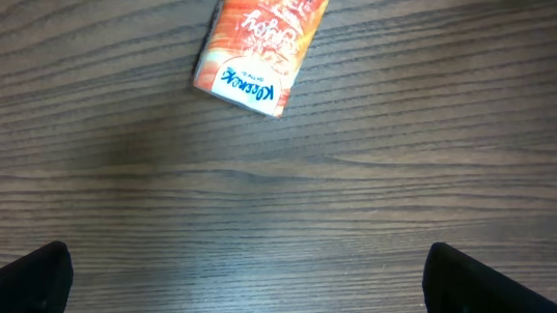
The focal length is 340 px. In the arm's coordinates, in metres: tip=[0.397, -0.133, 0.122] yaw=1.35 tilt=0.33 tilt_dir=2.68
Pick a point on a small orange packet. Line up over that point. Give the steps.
Small orange packet: at (267, 17)
Where the gripper would land: (224, 167)
Error right in the image ≈ 0.022 m
Error up in the image ≈ 0.088 m
Image right, in the arm's axes = (cos(yaw), sin(yaw)) = (cos(1.35), sin(1.35)) = (0.219, 0.976)
Image up, in the arm's axes = (-sin(yaw), cos(yaw)) = (-0.976, 0.219)
Move = error right * image right + error up * image up = 0.022 * (0.219, 0.976) + 0.088 * (-0.976, 0.219) = (-0.081, 0.041) m
Target = tip + move = (0.397, -0.133) + (-0.081, 0.041) = (0.316, -0.092) m
Distance to move = sqrt((-0.081)^2 + 0.041^2) = 0.091 m
Lined up before the move (within 0.02 m)? 0.091 >= 0.02, so no
